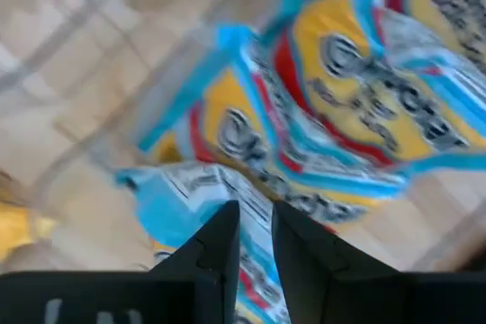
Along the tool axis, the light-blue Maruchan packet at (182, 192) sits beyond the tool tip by 22 mm.
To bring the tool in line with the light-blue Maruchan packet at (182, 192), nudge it left.
